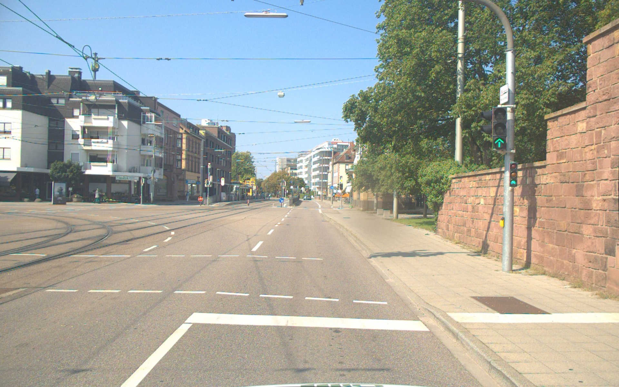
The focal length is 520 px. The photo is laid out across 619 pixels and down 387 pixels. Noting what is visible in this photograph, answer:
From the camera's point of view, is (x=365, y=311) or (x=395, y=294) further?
(x=395, y=294)

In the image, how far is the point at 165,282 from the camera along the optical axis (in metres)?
8.87

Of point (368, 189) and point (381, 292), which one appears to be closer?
point (381, 292)

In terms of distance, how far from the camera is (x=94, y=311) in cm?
673

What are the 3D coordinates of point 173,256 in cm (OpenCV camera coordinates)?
(-341, 152, 1263)

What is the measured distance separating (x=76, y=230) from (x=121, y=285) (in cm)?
1413

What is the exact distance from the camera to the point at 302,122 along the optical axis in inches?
2122

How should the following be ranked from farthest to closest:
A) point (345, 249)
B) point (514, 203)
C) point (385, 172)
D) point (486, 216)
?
point (385, 172) > point (345, 249) > point (486, 216) > point (514, 203)

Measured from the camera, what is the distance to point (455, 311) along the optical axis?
659 centimetres

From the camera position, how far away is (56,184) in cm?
5569

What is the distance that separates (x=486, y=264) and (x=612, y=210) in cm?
386

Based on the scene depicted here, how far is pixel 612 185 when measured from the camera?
791cm

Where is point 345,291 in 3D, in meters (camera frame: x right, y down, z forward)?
(0.50, 1.57, 8.46)

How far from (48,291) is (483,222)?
1054 centimetres

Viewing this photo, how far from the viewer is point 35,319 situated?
21.1 ft

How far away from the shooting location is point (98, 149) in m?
64.5

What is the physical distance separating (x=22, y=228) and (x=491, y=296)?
20.2 meters

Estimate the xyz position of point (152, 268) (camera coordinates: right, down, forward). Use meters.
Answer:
(-3.30, 1.51, 10.56)

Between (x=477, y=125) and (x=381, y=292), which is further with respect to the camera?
(x=477, y=125)

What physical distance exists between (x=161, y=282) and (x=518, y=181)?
6935mm

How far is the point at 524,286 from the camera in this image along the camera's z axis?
863 cm

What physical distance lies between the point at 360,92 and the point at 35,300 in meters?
16.4

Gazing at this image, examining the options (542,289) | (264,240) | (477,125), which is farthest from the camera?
(477,125)
